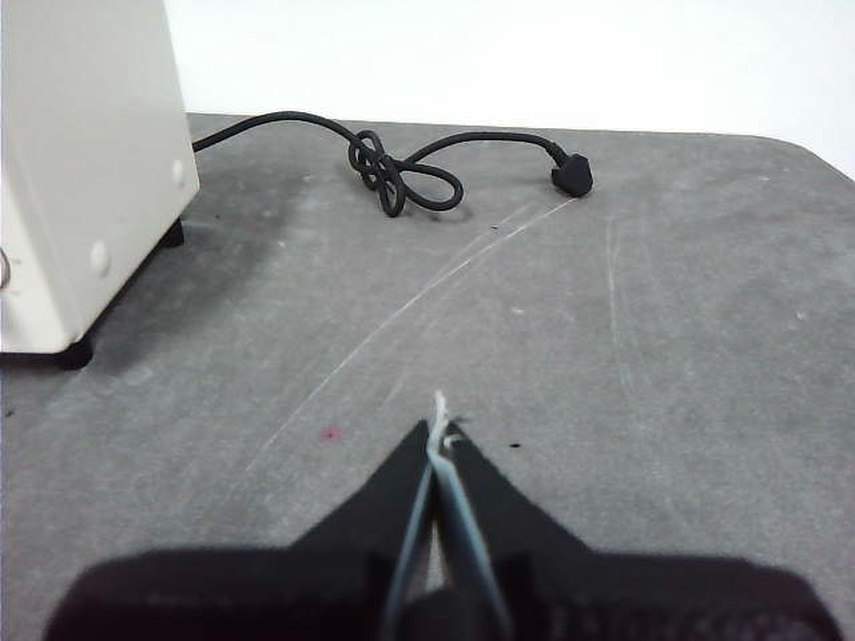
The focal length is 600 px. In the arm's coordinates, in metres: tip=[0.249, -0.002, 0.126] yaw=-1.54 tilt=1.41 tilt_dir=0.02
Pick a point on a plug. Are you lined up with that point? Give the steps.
Plug: at (575, 179)
Where the gripper would land if lowered vertically: below the image
Gap right in the image ≈ 0.127 m
Gap up in the image ≈ 0.413 m
Image right, in the arm's axes = (cos(yaw), sin(yaw)) = (cos(-1.54), sin(-1.54)) = (0.031, -1.000)
Image up, in the arm's axes = (-sin(yaw), cos(yaw)) = (1.000, 0.031)
Move = gap right × image right + gap up × image up = 0.127 × (0.031, -1.000) + 0.413 × (1.000, 0.031) = (0.417, -0.114) m
Goal = tip + move = (0.249, -0.002) + (0.417, -0.114) = (0.666, -0.116) m
Length of the move = √(0.417² + (-0.114)²) = 0.432 m
Lined up (within 0.02 m)? 0.432 ≥ 0.02, so no
